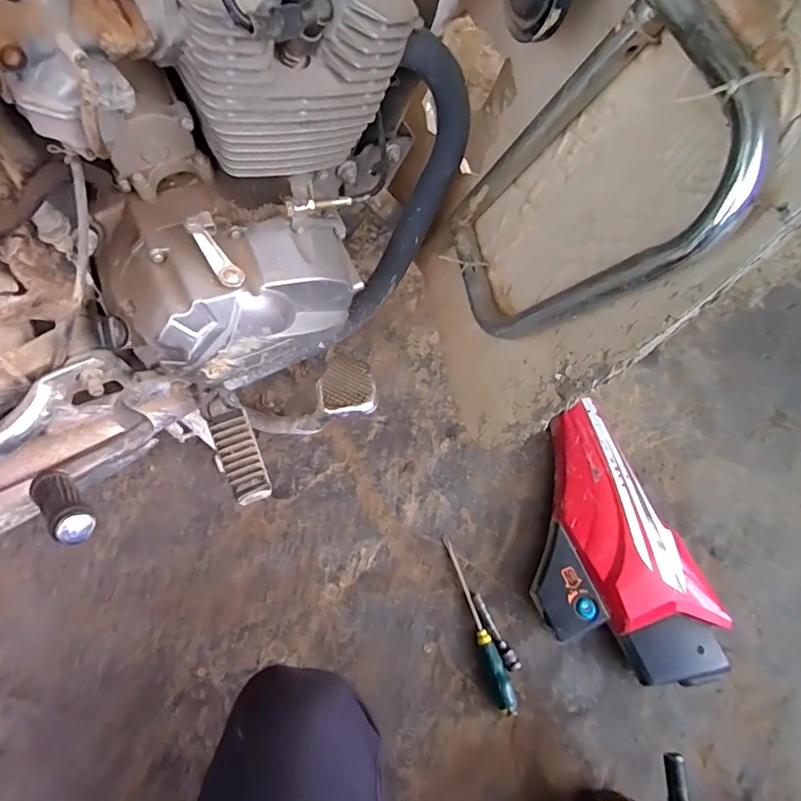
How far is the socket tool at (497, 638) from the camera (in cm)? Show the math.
Edge pixels: (474, 593), (516, 670)
True size across the line of sight ≈ 12.8 cm
Size in pixels = √((516 - 474)² + (670 - 593)²) = 88 px
Focal length ≈ 520 px
Distance = focal length · true size / size in pixels = 520 · 12.8 / 88 = 75.6 cm
